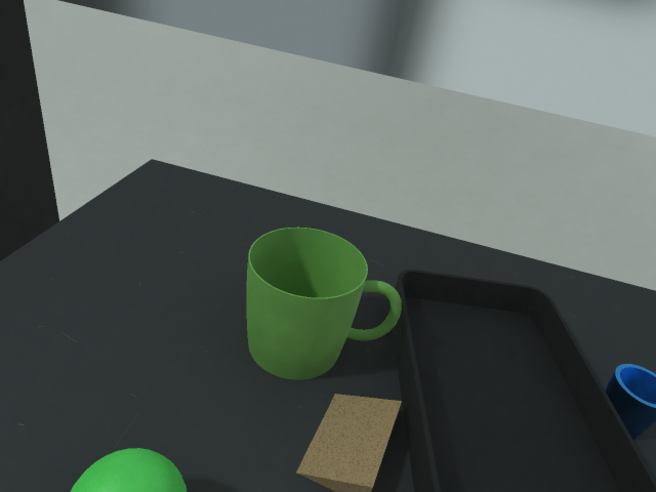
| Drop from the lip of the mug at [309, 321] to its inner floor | 93 mm |
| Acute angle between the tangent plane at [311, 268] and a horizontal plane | 86° |
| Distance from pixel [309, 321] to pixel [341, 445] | 95 mm |
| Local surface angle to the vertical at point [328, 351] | 6° |
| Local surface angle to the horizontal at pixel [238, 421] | 0° |
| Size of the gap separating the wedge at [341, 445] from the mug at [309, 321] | 22 mm |
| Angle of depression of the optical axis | 33° |
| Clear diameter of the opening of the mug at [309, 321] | 97 mm |
